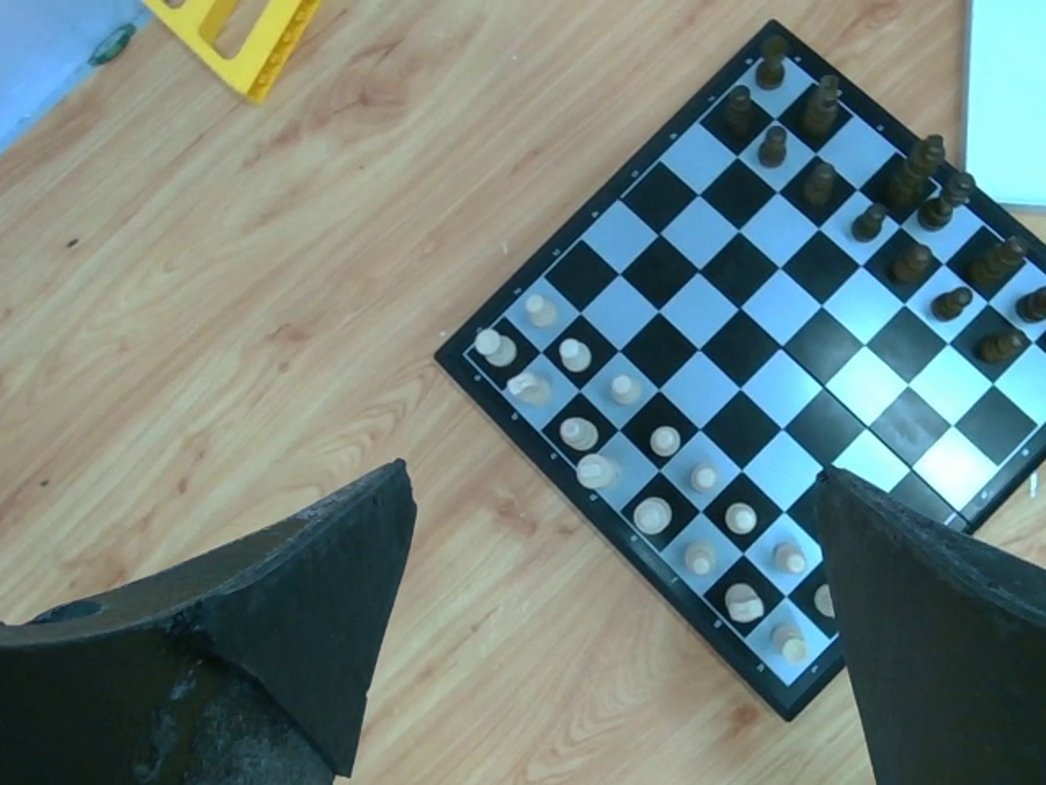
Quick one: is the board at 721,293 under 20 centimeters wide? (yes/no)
no
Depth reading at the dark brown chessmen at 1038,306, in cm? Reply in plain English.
35.8 centimeters.
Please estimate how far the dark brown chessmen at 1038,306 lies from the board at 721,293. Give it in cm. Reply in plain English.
Roughly 16.2 centimeters.
